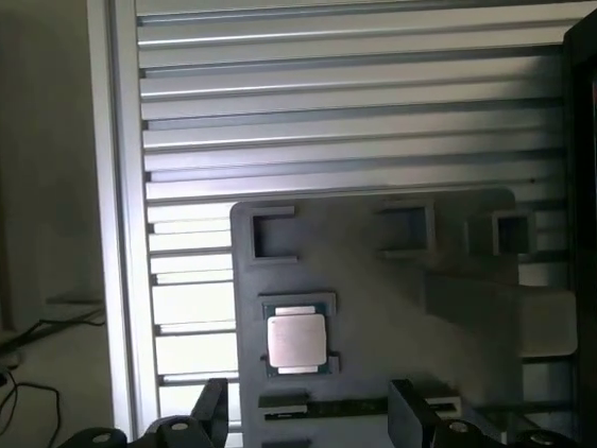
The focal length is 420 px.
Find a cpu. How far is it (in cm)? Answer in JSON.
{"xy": [296, 340], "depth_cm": 30.0}
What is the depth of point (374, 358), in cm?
31.6
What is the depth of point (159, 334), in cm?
32.5
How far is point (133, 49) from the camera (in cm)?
31.8
